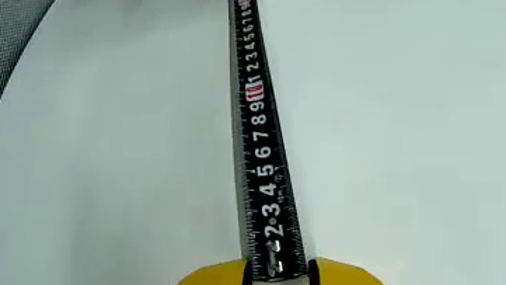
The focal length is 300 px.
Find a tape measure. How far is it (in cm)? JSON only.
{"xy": [275, 254], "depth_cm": 11.4}
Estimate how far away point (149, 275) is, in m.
0.115
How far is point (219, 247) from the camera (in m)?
0.125
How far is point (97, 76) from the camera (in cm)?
18.7
